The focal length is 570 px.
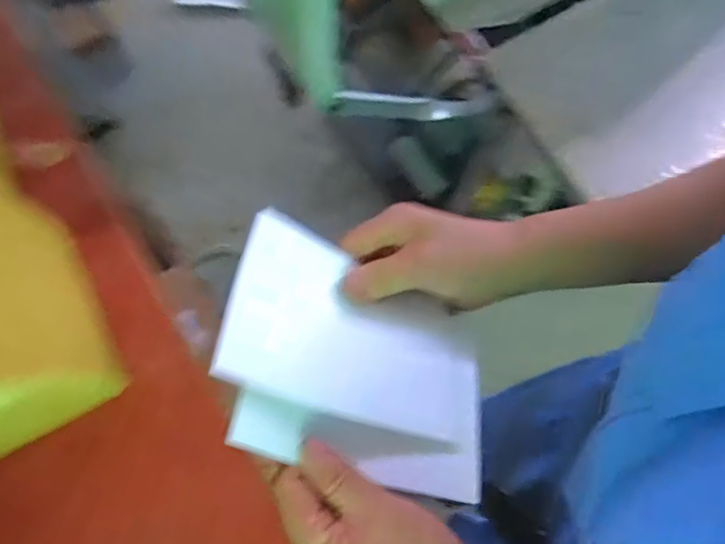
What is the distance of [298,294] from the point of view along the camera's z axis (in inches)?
13.83

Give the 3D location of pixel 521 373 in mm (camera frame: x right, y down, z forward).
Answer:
(362, 231, 1337)

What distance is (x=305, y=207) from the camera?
4.543 feet

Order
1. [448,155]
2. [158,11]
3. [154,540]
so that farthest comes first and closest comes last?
[158,11] → [448,155] → [154,540]

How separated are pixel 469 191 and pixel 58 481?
848 millimetres

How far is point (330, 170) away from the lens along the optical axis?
53.38 inches

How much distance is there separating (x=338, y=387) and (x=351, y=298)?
0.221 feet

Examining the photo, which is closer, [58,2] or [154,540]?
[154,540]

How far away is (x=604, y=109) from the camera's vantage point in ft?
3.337

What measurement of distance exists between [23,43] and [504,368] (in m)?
1.221

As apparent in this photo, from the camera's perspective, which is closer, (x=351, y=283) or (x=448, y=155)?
(x=351, y=283)

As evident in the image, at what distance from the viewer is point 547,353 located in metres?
1.323

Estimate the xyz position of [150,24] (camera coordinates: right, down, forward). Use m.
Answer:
(-0.492, -0.576, 1.307)

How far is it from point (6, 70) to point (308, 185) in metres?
0.661

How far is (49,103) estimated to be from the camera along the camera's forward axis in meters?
1.121

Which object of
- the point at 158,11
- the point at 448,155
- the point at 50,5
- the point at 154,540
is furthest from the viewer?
the point at 158,11

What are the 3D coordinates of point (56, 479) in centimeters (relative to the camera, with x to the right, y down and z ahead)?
(-17.8, 12.1, 32.4)

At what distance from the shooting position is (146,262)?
0.393 metres

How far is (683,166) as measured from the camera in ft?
8.011

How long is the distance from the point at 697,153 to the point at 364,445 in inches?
97.19

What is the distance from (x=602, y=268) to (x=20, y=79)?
1142 mm

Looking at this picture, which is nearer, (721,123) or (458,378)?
(458,378)

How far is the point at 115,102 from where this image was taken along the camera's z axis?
1.183m
